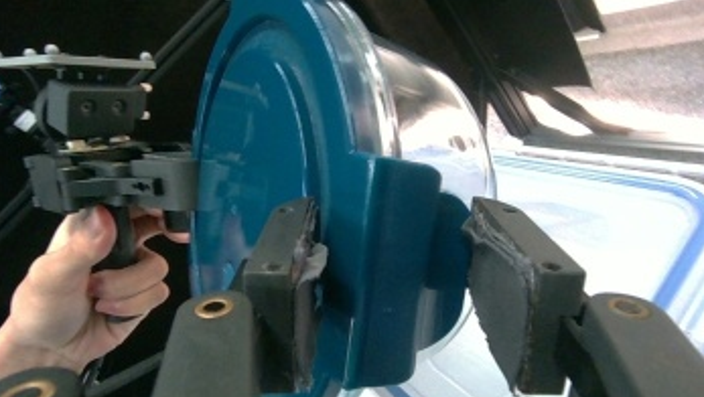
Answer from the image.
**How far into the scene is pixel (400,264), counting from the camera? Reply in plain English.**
Around 0.087 metres.

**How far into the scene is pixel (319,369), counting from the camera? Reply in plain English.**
Around 0.095 metres.

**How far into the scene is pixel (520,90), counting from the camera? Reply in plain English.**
Around 1.542 metres.

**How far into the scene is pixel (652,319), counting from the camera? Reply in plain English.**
Around 0.063 metres.

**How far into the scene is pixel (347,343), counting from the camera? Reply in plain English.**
Around 0.088 metres.

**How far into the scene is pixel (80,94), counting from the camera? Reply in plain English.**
Around 0.248 metres.

